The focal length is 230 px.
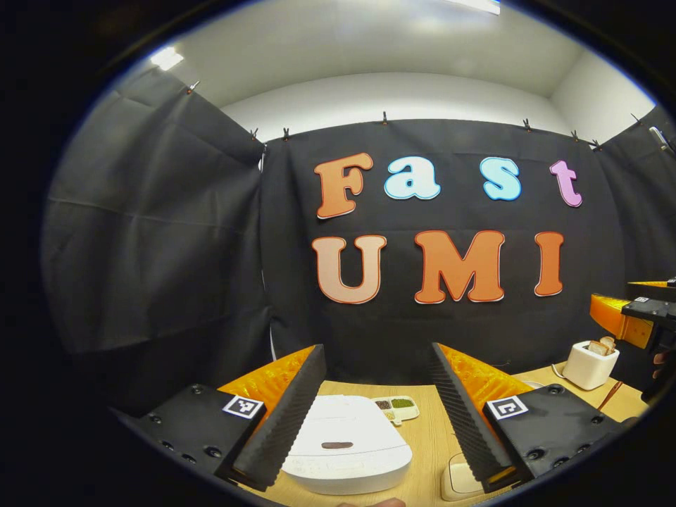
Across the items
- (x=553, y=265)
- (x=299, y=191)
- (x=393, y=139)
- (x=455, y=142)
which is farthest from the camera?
(x=299, y=191)

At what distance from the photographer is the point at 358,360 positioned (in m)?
0.888

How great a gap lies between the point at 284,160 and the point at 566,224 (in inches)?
54.73

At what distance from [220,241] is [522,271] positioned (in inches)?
46.68

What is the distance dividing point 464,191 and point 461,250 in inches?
10.98

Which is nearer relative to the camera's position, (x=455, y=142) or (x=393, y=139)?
(x=455, y=142)

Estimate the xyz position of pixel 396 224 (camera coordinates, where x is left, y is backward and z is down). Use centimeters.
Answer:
(-23.2, -86.8, -13.0)

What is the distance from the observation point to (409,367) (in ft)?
2.578

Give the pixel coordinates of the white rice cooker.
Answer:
(346, 443)

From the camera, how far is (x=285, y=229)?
107.7 centimetres

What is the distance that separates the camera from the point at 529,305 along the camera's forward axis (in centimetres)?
58.5

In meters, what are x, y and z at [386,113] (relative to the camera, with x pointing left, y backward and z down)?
(-0.227, -1.005, -0.885)

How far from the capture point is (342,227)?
960mm

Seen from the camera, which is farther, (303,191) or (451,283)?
(303,191)

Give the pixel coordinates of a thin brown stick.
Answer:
(615, 388)

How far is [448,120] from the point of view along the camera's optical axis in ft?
2.693

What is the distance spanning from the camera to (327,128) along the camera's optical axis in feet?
3.449

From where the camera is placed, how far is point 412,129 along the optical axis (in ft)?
2.916

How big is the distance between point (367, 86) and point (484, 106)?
738mm
